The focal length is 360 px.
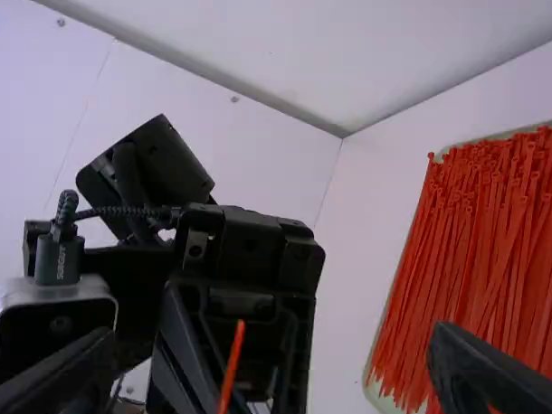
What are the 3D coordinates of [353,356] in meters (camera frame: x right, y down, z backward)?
(0.123, 0.239, -0.559)

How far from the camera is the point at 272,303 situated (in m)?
0.151

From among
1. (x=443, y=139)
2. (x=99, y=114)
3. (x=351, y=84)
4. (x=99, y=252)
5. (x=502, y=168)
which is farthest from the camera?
(x=99, y=114)

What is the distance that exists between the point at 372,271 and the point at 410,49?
1.188 ft

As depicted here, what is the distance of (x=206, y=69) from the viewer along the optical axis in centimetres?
87.8

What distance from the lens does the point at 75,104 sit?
2.572 feet

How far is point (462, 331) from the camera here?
83 mm

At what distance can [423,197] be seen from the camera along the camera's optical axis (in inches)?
20.55

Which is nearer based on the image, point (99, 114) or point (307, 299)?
point (307, 299)

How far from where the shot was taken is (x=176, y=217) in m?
0.196

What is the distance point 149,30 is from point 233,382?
2.935 ft

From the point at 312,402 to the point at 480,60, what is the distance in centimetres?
62.1

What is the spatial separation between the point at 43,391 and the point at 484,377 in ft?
0.281

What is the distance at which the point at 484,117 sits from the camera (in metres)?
0.484

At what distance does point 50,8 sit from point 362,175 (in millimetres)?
782

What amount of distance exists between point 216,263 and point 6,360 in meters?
0.084

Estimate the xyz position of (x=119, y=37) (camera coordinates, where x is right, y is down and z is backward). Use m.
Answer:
(-0.362, -0.393, -0.819)

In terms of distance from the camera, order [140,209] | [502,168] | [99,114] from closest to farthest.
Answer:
[140,209]
[502,168]
[99,114]

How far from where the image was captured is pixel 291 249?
0.158 m

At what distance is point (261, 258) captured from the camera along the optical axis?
0.527ft

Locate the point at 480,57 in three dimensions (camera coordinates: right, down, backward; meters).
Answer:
(0.298, -0.218, -0.520)

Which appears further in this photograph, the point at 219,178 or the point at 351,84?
the point at 219,178

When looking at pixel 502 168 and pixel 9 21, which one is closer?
pixel 502 168
